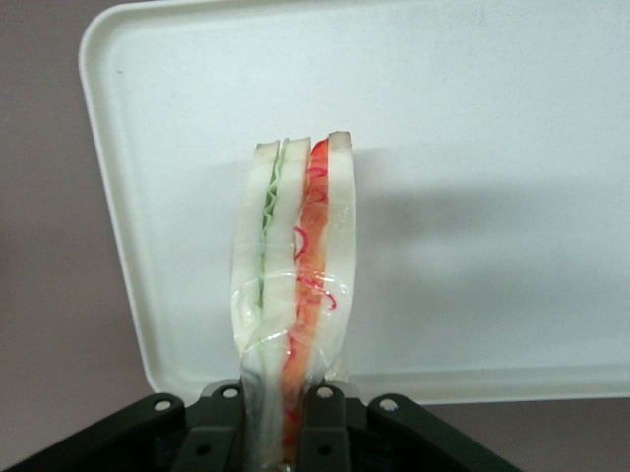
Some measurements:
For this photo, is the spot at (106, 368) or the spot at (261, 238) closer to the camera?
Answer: The spot at (261, 238)
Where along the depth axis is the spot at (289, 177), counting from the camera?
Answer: Approx. 6.9 inches
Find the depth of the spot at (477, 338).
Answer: Approx. 10.4 inches
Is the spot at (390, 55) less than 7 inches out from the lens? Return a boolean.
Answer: False
